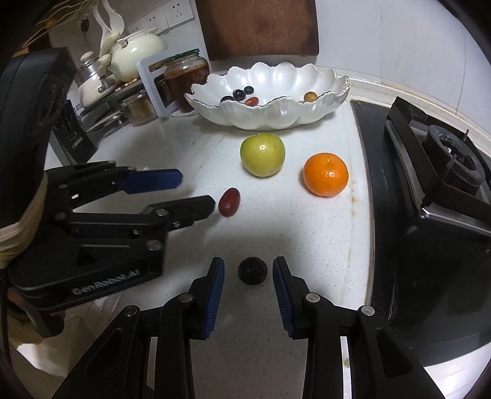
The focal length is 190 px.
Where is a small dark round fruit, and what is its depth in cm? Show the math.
Location: (253, 270)
Endpoints: (237, 271), (267, 271)
Span in the image = 267 - 237 = 30 px
Physical span ≈ 2.3 cm
Depth = focal length · physical span / span in the image = 190 · 2.3 / 30 = 14.6 cm
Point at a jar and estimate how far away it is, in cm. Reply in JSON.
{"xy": [188, 68], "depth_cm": 29.1}
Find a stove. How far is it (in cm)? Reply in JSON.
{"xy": [404, 160], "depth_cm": 17.4}
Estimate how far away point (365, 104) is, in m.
0.291
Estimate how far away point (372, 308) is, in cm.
6.3
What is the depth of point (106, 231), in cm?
7.4
